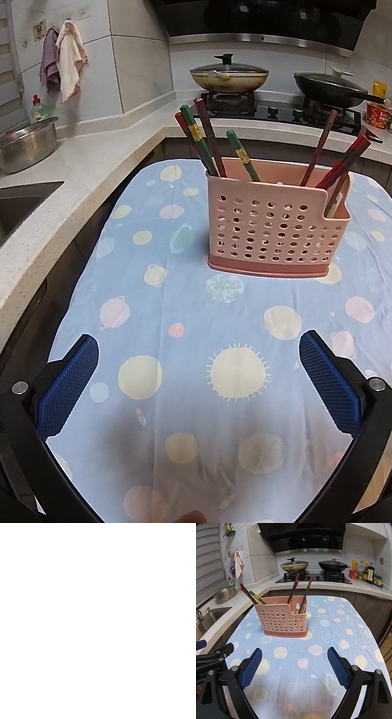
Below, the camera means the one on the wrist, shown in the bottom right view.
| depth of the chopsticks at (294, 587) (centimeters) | 24.2 |
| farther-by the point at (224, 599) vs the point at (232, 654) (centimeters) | 39.2 |
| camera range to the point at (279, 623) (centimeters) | 33.2 |
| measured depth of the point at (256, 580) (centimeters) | 82.7 |
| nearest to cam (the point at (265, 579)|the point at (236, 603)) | point at (236, 603) |
